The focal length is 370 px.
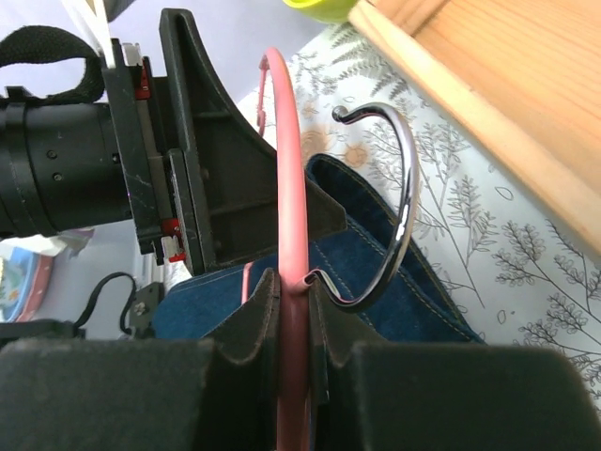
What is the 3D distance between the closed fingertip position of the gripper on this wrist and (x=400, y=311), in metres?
0.072

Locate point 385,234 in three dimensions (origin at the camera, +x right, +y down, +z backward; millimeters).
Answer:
(55, 3, -241)

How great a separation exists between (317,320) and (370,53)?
0.907ft

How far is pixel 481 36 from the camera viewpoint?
235 millimetres

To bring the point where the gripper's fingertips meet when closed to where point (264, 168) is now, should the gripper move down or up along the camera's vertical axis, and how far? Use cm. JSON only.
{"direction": "up", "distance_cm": 4.7}

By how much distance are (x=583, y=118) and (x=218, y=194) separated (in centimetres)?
18.7

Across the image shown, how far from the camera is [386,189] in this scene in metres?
0.262

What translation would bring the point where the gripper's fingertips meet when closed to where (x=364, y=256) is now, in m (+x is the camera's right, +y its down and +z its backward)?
(0.038, -0.004, -0.060)

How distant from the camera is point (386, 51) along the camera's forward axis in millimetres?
223

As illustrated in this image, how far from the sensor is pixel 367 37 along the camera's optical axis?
0.238m

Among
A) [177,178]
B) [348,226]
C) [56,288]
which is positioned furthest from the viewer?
[56,288]

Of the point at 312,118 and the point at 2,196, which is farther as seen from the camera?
the point at 312,118

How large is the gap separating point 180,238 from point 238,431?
117mm

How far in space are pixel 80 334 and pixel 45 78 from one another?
29.6 centimetres

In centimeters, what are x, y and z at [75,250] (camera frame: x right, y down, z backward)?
(-42.1, 3.9, -68.3)

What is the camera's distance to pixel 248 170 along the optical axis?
163 millimetres

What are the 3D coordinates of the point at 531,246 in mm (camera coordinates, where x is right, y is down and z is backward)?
(122, 9, -193)

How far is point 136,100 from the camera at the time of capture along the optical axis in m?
0.156

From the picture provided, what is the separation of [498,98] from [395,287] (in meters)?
0.130

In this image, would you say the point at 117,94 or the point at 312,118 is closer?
the point at 117,94

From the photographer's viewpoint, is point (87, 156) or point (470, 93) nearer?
point (87, 156)

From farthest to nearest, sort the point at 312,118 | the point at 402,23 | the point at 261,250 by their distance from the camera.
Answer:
the point at 312,118 > the point at 402,23 > the point at 261,250

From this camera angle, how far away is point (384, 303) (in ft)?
0.652

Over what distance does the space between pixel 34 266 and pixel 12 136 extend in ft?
2.368

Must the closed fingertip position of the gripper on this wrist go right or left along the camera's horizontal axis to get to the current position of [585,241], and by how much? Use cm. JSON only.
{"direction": "right", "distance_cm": 10.8}

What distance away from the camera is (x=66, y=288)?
0.671 metres

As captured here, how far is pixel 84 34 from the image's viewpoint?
154 mm
